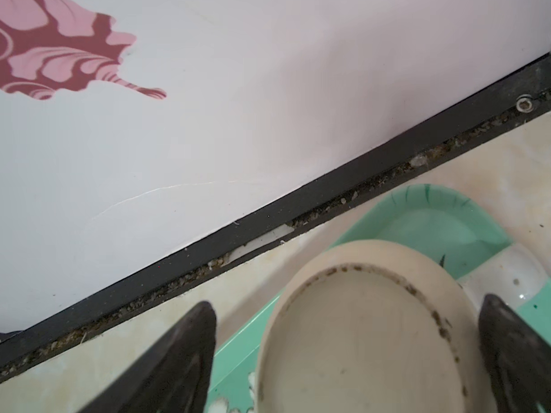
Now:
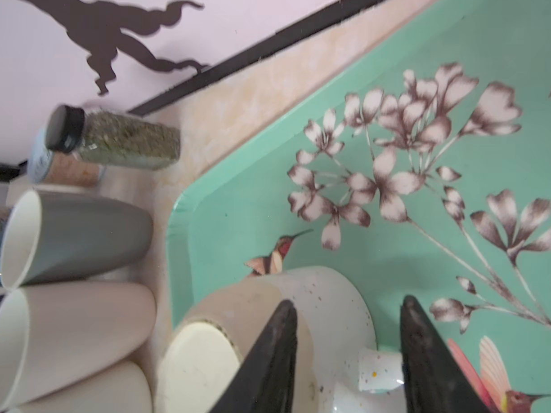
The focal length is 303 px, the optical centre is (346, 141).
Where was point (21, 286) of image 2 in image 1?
out of view
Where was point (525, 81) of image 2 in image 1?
hidden
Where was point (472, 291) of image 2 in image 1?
out of view
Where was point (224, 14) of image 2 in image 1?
[30, 286]
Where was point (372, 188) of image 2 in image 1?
out of view
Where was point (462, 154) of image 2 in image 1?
out of view
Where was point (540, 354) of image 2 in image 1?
out of view
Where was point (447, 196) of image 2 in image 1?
out of view
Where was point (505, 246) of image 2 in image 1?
out of view
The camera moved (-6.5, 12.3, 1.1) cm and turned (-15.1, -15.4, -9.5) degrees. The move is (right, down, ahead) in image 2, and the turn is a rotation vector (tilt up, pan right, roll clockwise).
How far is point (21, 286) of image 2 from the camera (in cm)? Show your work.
Match in image 1: out of view, so can't triangulate
Estimated depth: about 25.1 cm
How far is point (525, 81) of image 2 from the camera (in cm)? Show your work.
Match in image 1: hidden, so can't triangulate
Estimated depth: about 18.0 cm
